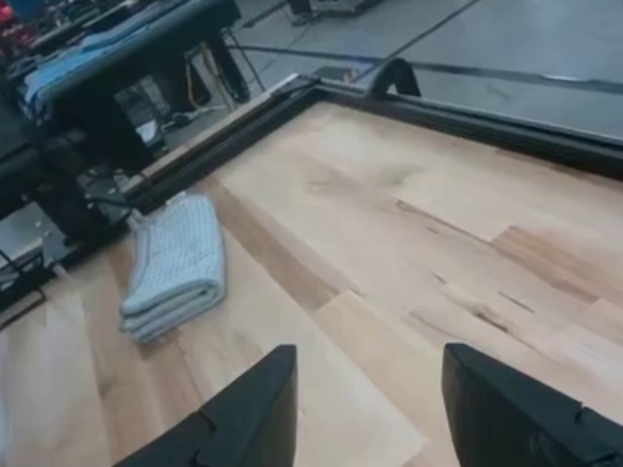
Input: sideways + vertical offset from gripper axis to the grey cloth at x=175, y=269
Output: You'd move 14.9 centimeters to the left and 11.4 centimeters down.
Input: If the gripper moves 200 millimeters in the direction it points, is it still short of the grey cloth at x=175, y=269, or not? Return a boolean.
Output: True
